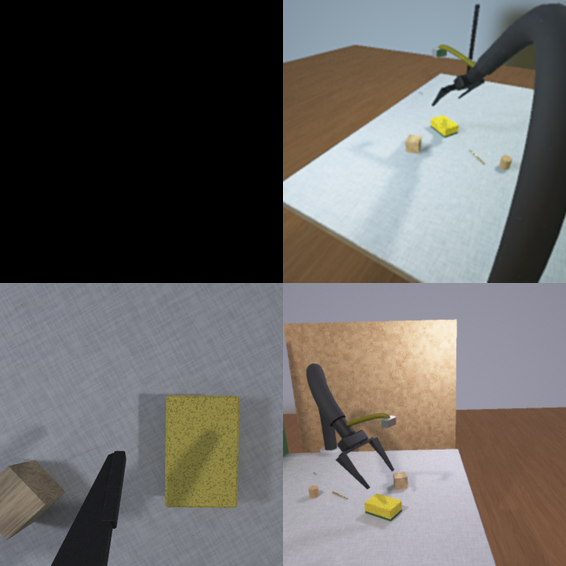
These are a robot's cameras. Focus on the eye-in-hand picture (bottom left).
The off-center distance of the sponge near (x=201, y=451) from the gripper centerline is 5 millimeters left.
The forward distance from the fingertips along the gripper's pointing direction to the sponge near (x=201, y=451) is 50 millimeters.
